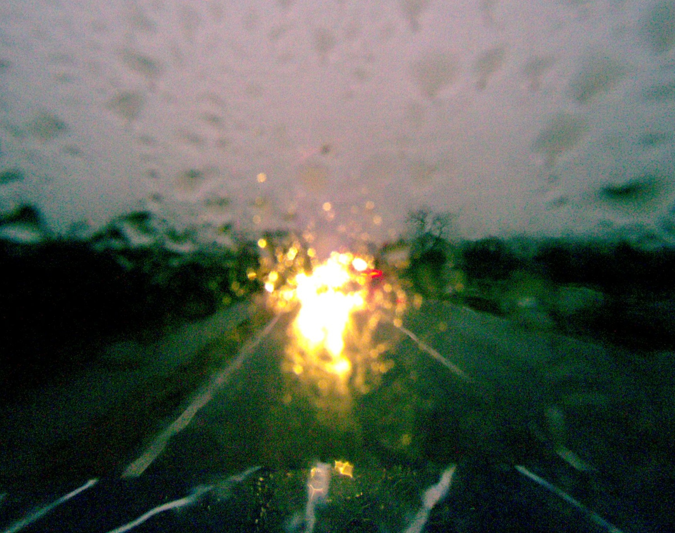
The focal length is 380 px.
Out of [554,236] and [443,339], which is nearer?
[443,339]

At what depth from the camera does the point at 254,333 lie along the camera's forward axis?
10.7 m

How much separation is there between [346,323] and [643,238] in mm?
58332

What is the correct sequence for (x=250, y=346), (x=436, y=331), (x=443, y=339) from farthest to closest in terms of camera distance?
(x=436, y=331), (x=443, y=339), (x=250, y=346)

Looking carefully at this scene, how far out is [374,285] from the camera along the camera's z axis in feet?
101

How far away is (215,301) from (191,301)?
2.05 meters

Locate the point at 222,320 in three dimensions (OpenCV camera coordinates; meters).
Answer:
(-4.49, 2.06, 14.48)

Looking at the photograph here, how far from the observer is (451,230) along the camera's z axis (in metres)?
57.3

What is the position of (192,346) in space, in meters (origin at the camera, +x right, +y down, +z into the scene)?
(-3.64, 1.98, 9.32)

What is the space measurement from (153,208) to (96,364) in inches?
3021

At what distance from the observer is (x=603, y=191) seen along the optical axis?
202 centimetres

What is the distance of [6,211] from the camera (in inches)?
2184

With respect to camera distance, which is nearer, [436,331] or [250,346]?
[250,346]

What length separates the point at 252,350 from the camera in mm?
8014

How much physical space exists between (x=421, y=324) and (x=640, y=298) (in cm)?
669

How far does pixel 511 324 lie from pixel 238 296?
61.1 ft

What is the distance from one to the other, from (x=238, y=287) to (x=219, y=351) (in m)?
18.6

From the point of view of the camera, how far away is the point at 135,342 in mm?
9803

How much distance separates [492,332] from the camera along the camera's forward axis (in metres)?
9.97

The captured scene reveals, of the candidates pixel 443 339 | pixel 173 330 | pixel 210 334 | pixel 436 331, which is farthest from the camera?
pixel 173 330

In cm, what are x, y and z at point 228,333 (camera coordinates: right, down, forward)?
(-329, 198, 1118)

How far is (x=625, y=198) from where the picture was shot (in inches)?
71.9

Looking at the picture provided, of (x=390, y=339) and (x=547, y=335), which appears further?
(x=547, y=335)
